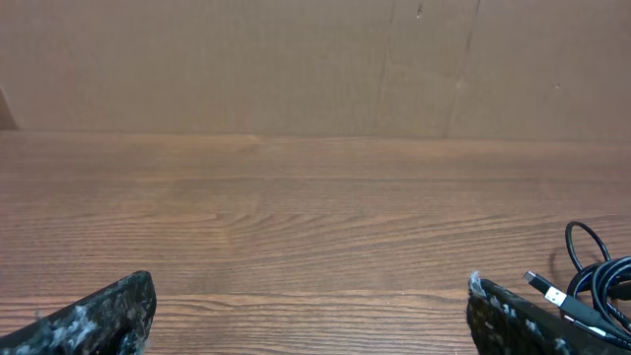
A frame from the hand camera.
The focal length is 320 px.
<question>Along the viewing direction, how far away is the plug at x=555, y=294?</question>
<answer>In camera coordinates, the plug at x=555, y=294 has a depth of 27.1 cm.</answer>
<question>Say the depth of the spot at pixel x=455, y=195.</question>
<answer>The spot at pixel x=455, y=195 sits 45.6 cm from the camera.</answer>
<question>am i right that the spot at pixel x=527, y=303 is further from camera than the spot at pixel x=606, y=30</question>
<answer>nope</answer>
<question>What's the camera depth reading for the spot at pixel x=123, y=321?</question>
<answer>The spot at pixel x=123, y=321 appears at a camera distance of 8.0 cm.</answer>
